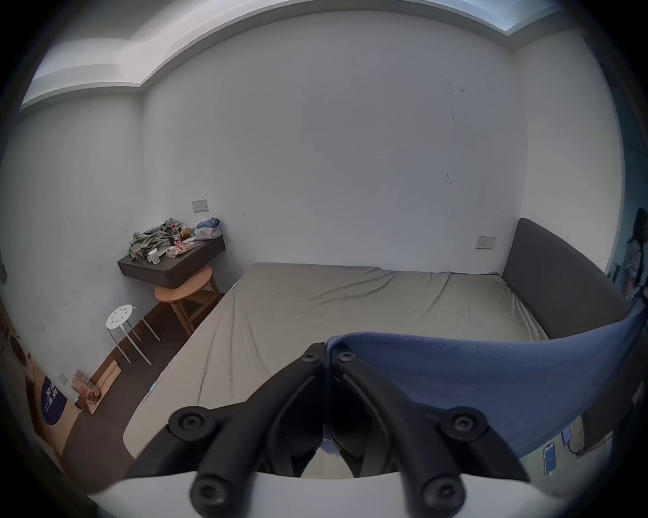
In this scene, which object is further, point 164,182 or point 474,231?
point 164,182

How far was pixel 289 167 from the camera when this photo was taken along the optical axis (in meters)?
1.12

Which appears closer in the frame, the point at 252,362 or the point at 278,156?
the point at 252,362

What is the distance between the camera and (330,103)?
88.6 cm

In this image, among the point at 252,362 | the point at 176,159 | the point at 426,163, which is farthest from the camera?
the point at 176,159

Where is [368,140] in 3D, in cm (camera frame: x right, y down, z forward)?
(25.4, -69.5, 96.1)

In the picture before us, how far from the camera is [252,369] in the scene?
667 millimetres

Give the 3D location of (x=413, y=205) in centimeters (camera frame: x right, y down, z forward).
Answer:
(55.5, -34.1, 108.4)

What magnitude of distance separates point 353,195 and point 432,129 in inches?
25.87

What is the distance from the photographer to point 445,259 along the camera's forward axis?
119.7 cm

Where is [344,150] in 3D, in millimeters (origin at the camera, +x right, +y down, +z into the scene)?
(120, -648, 1013)

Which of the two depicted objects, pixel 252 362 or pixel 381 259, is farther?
pixel 381 259

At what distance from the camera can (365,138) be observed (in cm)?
95.9

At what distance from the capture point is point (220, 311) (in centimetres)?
97.2

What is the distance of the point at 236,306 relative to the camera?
1.02 meters

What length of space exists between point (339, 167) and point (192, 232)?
50.53 inches

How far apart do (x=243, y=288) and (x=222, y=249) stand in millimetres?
487

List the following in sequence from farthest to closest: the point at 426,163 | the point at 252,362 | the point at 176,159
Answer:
the point at 176,159
the point at 426,163
the point at 252,362

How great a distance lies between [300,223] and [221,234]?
68.5cm

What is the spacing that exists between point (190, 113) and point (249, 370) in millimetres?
1798

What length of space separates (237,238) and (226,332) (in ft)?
2.72

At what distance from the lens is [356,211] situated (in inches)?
46.32

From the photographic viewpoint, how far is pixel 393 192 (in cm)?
107.6
